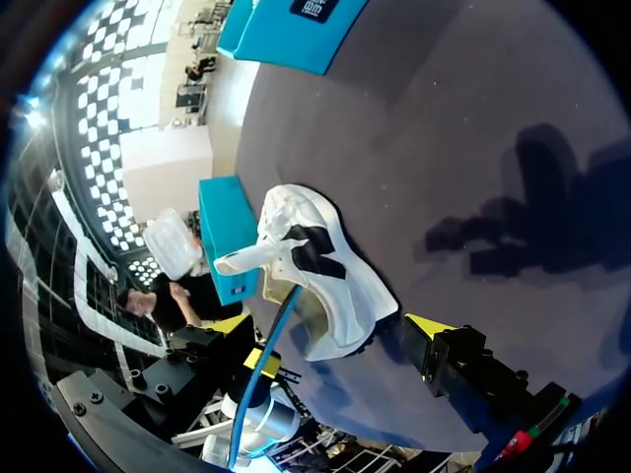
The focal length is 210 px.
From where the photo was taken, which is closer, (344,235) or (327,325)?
(327,325)

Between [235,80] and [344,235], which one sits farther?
[235,80]

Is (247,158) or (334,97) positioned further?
(247,158)

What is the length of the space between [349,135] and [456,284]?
216mm

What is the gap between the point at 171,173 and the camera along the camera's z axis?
13.715ft

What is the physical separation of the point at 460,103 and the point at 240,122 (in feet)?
11.986

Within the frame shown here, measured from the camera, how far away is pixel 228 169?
12.072 ft

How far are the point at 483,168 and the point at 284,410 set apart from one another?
0.572 meters

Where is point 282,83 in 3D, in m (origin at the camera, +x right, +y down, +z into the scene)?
(-0.096, -0.326, 0.327)

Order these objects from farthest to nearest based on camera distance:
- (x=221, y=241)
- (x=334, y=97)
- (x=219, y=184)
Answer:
1. (x=219, y=184)
2. (x=221, y=241)
3. (x=334, y=97)

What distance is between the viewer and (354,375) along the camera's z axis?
357mm

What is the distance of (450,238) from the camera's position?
0.176 metres

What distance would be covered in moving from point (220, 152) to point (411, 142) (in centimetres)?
506.7

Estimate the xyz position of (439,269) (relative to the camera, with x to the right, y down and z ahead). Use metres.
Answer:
(0.113, 0.028, 0.191)

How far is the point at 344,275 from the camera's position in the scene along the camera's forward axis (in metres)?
0.242

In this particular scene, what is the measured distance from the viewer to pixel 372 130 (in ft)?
0.700

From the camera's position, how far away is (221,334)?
7.4 centimetres

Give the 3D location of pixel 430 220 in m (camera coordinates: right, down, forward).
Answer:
(0.100, -0.022, 0.188)

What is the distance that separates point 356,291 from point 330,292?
1.29 inches

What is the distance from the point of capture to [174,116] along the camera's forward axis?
14.392ft

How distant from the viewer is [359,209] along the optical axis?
26.0 cm

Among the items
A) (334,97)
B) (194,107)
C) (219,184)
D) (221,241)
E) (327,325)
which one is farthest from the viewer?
(194,107)

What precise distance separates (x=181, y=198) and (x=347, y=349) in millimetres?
6488
